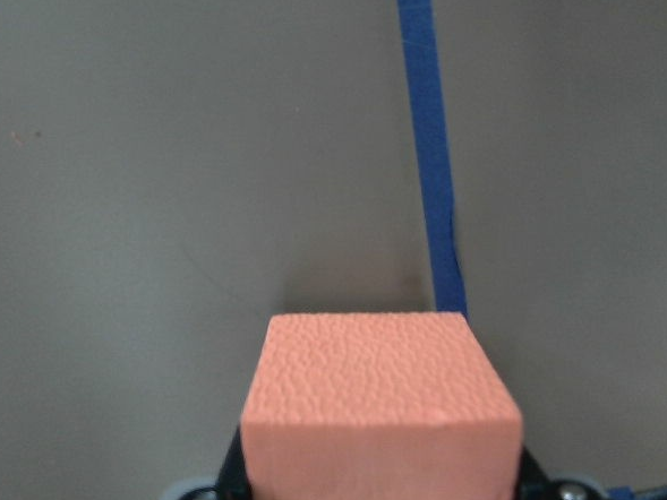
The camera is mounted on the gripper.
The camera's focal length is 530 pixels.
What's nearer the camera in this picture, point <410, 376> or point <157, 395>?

point <410, 376>

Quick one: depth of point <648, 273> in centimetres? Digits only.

17.5

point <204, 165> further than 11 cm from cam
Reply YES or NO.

YES.

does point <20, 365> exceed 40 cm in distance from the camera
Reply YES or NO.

NO.

